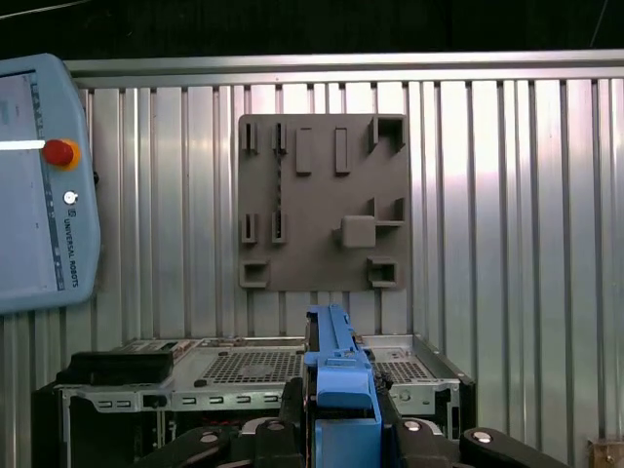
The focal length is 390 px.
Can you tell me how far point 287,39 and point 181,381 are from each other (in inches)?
49.25

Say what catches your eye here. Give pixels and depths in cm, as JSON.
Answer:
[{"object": "red button", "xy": [58, 152], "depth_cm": 42.2}, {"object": "teach pendant", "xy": [79, 245], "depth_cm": 44.0}]

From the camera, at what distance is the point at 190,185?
0.479m

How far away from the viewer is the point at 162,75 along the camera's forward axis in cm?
48.1

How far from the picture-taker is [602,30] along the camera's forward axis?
1.296m

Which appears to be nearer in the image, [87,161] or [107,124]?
[87,161]

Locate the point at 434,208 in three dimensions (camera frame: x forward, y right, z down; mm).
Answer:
(479, 152, -38)

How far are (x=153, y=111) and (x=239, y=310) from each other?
27.2 centimetres

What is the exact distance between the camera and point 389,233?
1.554ft

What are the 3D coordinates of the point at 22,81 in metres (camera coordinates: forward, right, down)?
(0.443, -0.336, -0.182)

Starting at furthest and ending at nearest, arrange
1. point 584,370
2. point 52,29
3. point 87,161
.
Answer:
point 52,29 → point 584,370 → point 87,161

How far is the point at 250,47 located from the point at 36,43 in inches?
28.54

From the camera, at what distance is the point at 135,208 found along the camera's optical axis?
18.88 inches

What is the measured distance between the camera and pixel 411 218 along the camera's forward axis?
480 mm

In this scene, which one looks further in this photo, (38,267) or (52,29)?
(52,29)

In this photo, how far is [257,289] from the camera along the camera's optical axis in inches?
18.77

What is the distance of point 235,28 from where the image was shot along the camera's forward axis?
1.296 meters

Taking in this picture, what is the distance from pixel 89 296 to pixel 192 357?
0.512 feet
